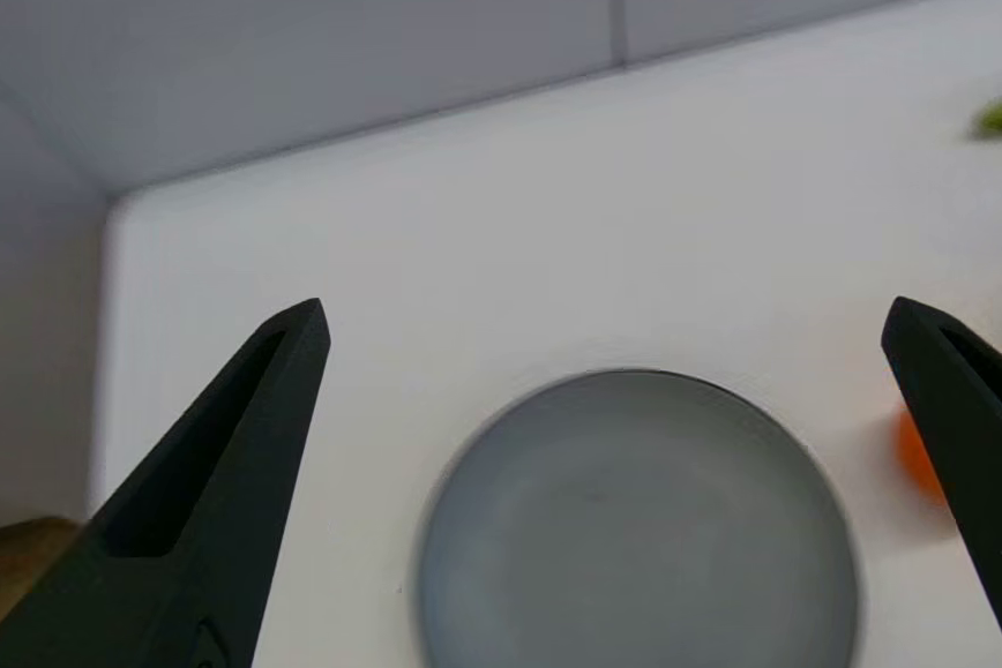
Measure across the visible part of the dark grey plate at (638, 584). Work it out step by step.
True size ≈ 22.1 cm
Opposite edges: (421, 559), (851, 554)
Size in pixels = √((851 − 421)² + (559 − 554)²) = 430 px
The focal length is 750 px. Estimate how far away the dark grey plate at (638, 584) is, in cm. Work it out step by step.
Depth = focal length × true size / size in pixels = 750 × 22.1 / 430 = 38.5 cm
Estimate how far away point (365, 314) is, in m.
0.491
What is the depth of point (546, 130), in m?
0.548
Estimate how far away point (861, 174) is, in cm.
50.2
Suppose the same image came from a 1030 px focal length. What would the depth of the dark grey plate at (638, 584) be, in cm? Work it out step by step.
Depth = focal length × true size / size in pixels = 1030 × 22.1 / 430 = 52.9 cm
